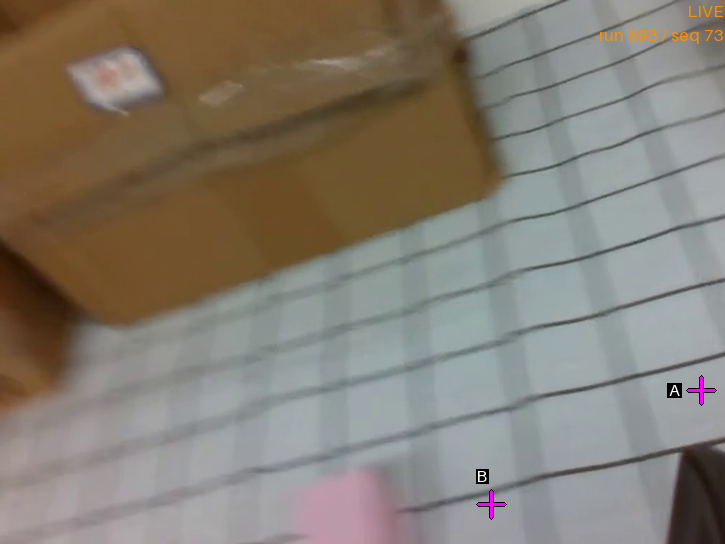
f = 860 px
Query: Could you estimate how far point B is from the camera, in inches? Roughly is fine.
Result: About 14in.
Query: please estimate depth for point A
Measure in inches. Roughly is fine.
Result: About 14in.
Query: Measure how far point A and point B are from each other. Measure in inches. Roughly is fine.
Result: About 4in.
